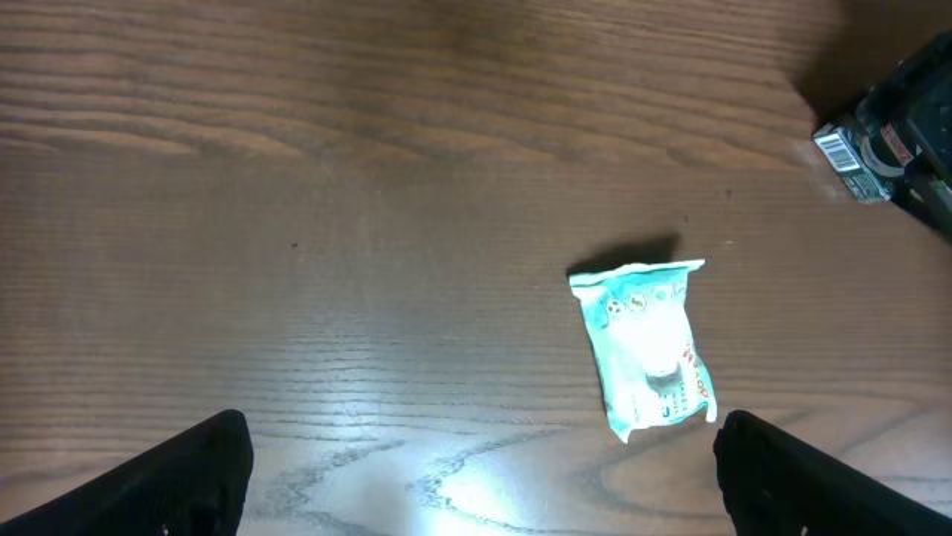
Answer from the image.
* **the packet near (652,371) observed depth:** 32 cm
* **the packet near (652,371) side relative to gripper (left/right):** right
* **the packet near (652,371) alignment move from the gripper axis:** right: 11 cm / down: 13 cm
